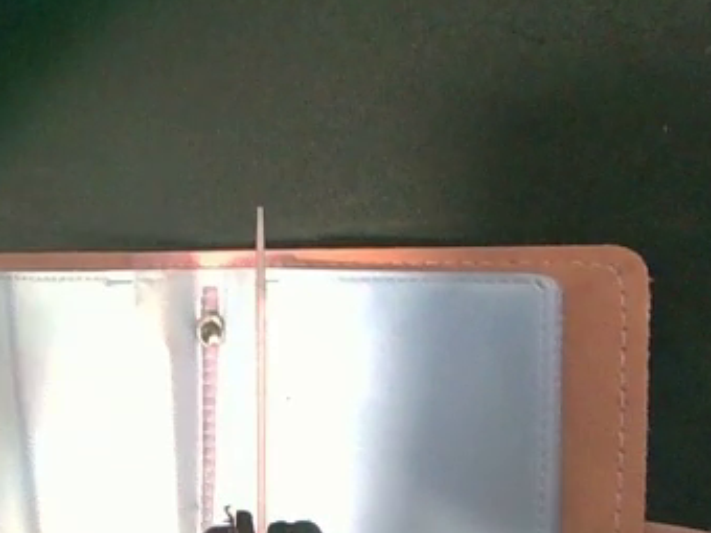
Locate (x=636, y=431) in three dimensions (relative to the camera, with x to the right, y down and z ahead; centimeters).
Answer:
(4.0, 2.4, 12.3)

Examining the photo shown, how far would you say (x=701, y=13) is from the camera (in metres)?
0.13

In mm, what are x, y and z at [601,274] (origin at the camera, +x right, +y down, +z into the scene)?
(35, 1, 126)

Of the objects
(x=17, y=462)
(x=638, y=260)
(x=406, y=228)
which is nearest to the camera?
(x=638, y=260)

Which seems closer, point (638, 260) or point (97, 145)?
point (638, 260)

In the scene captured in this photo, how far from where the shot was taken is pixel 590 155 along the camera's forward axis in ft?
0.43

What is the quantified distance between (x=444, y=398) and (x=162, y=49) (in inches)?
3.72

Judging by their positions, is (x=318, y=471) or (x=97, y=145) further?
(x=97, y=145)

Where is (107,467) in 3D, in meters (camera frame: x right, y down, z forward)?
(-0.051, 0.041, 0.162)

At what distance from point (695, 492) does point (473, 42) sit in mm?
78

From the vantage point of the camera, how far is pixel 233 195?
16.2 cm

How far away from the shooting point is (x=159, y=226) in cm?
17.0

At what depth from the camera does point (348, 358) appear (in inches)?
5.61

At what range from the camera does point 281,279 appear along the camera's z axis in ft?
0.48

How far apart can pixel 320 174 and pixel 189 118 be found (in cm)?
3.4

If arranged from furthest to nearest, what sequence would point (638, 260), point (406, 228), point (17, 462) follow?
point (17, 462), point (406, 228), point (638, 260)

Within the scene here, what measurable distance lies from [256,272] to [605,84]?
6.5cm

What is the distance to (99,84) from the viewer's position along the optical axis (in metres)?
0.18

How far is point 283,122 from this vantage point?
0.16m

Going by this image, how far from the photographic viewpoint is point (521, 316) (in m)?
0.13

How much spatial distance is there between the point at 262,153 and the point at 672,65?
0.07 m

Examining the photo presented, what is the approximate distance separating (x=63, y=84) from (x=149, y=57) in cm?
2.6

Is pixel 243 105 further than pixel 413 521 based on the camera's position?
Yes
